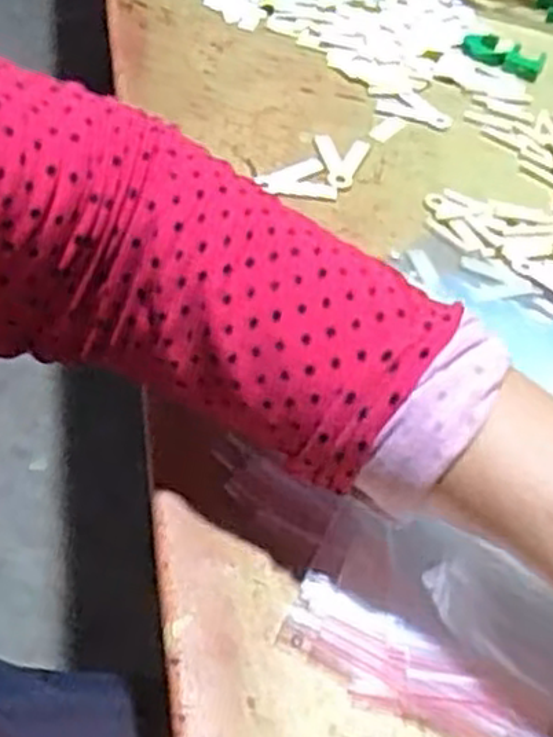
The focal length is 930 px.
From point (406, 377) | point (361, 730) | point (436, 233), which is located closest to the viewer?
point (406, 377)

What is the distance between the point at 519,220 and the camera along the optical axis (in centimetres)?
49.9

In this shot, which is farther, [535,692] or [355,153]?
[355,153]

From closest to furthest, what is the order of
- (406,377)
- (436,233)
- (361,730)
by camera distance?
(406,377) → (361,730) → (436,233)

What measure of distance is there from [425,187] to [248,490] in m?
0.220

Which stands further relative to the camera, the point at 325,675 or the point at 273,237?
the point at 325,675

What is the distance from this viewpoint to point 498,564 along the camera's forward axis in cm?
36.8

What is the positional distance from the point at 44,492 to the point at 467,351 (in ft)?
3.106

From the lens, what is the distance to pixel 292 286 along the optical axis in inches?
12.02

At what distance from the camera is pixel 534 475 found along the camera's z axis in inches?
11.27

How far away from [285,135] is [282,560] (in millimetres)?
261

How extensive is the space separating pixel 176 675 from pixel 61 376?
0.936 m

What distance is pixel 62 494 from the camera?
1.175m

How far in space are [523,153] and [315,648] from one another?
32.5 centimetres

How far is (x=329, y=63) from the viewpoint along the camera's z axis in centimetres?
57.6

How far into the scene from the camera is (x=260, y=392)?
1.024 ft

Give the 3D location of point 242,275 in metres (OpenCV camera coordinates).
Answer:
(-0.011, -0.031, 0.305)

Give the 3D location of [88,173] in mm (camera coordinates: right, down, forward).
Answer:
(-61, -63, 295)

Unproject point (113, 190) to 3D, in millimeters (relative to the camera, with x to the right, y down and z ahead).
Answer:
(-54, -59, 303)

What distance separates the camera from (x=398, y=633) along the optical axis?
34.7cm

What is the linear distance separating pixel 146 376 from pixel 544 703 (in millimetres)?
177

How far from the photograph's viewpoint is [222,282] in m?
0.305
